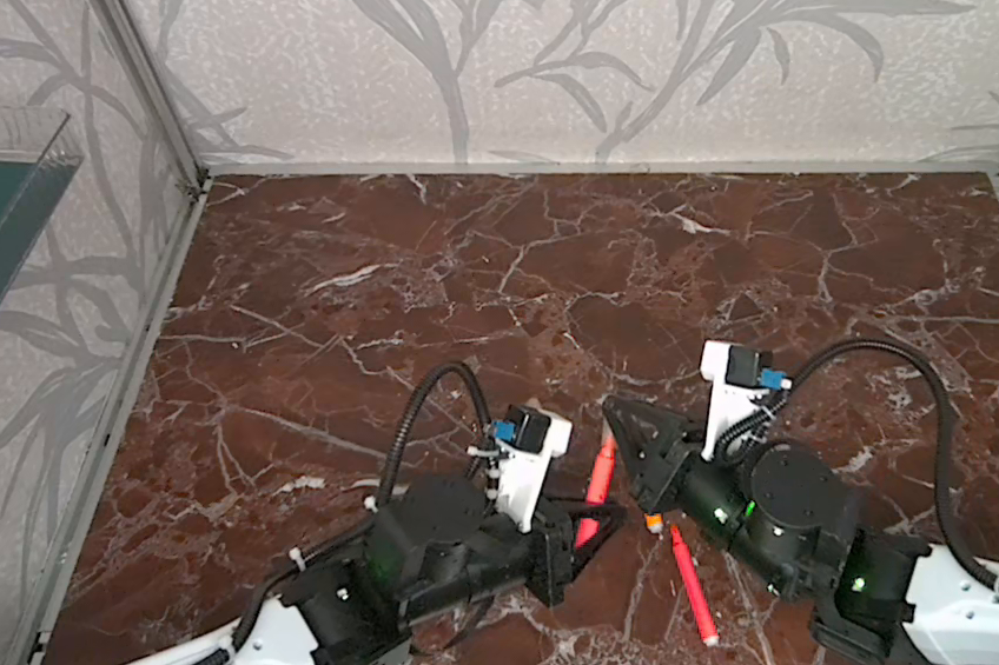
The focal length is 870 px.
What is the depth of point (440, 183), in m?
1.229
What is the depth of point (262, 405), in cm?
99.6
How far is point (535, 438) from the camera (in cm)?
68.4
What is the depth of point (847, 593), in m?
0.603
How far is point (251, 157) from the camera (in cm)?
126.5
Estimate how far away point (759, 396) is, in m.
0.675
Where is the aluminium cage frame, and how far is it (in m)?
(185, 154), 1.226 m
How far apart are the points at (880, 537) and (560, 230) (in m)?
0.643
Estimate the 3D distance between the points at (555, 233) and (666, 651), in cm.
54.2
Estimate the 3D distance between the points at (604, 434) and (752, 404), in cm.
13.3
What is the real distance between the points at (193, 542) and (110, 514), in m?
0.102
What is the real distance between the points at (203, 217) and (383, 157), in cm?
26.0
